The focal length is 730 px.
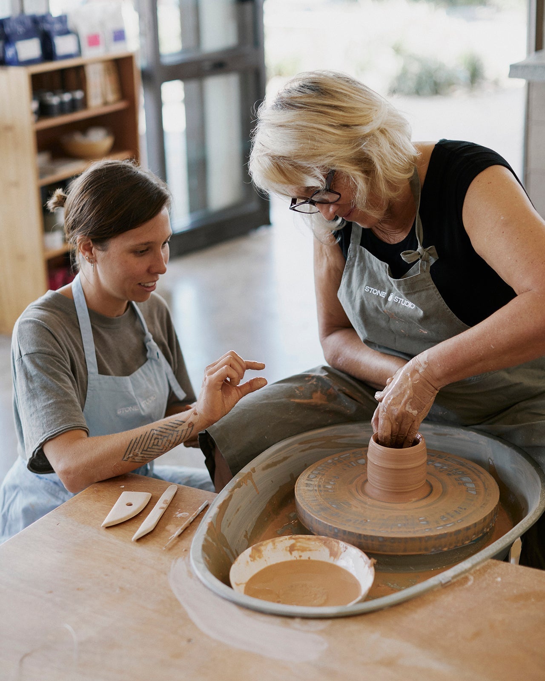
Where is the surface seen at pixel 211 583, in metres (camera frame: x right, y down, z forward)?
(-0.09, 0.36, 1.07)

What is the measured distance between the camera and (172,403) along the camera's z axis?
1.91 m

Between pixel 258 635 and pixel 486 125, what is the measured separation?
8825 mm

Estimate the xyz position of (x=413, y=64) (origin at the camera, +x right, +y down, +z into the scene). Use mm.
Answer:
(2103, -4121, 10859)

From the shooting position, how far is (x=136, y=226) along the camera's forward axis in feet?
5.21

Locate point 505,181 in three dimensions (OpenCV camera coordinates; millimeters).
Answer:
(446, -304, 1397)

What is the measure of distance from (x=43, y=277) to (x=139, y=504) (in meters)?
2.73

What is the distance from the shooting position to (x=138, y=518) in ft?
4.08

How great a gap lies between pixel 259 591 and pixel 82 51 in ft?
11.5

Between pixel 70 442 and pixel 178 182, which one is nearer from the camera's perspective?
pixel 70 442

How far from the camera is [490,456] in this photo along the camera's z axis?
1544 mm

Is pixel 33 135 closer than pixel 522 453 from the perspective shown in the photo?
No

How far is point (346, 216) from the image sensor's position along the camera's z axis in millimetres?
1547

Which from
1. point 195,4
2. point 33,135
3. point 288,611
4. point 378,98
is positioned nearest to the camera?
point 288,611

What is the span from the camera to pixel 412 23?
1146 centimetres

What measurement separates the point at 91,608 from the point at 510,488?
0.88m

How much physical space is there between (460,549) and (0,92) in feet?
10.4

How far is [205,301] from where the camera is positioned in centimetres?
430

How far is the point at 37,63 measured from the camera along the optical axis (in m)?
3.62

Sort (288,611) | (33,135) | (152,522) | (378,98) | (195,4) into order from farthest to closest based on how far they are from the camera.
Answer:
(195,4), (33,135), (378,98), (152,522), (288,611)

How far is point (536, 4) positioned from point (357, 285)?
2039 mm

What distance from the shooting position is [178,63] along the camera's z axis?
4.71 metres

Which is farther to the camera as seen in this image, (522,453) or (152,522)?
(522,453)
